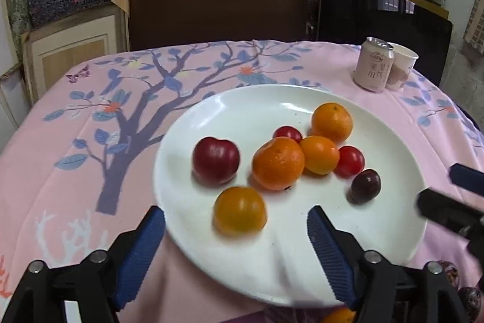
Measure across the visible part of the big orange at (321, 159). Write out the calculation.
Real size: about 3.6 cm
Edges: (315, 135), (326, 174)
Size in the image = sqrt((326 - 315)^2 + (174 - 135)^2) = 41 px
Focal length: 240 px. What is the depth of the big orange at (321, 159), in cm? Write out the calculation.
Distance = focal length * real size / size in the image = 240 * 3.6 / 41 = 21.1 cm
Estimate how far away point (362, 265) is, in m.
0.068
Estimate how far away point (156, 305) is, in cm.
13.6
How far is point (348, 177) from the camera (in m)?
0.215
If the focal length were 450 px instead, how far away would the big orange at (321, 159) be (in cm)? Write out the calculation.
Distance = focal length * real size / size in the image = 450 * 3.6 / 41 = 39.5 cm
